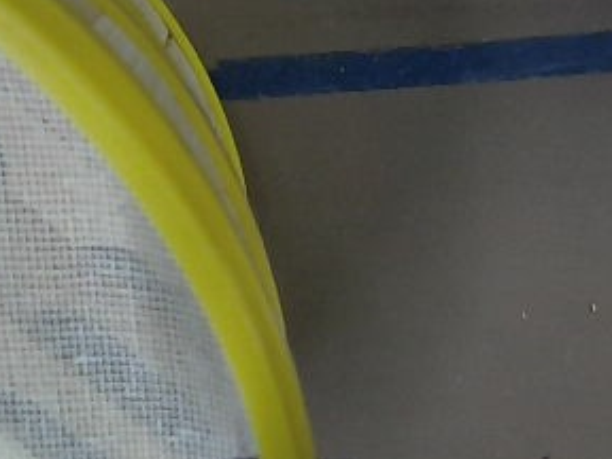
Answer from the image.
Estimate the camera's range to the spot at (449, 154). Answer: Roughly 251 mm.
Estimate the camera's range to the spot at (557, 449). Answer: Roughly 279 mm.
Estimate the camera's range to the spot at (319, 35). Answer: Roughly 238 mm.
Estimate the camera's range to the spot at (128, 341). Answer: Roughly 155 mm.
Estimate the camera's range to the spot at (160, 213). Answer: Roughly 115 mm.
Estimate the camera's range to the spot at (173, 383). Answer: Roughly 157 mm.
